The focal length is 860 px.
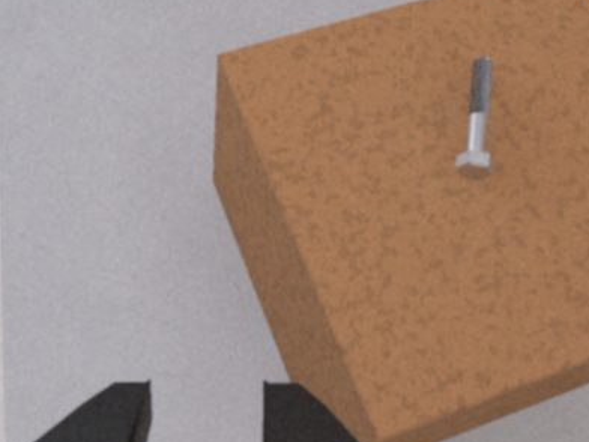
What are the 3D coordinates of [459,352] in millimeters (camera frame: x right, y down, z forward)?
(43, 35, 228)

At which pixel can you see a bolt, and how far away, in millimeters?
(478, 124), 249 millimeters

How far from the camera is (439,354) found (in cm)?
22.8

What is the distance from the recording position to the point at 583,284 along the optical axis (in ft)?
0.788

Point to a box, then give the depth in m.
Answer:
(445, 253), 0.240 m

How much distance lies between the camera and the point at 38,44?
357mm

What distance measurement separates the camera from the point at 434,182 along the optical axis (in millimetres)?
248

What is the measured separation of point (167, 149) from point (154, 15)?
0.067 m

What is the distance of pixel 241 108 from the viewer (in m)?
0.252

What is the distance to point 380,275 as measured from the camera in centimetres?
23.5

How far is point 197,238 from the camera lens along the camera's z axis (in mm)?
329

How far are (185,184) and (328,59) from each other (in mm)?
99

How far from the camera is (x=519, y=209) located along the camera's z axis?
24.8 cm

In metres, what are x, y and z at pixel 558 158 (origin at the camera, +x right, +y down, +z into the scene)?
(0.078, -0.018, 0.256)

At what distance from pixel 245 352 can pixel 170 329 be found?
2.9 centimetres
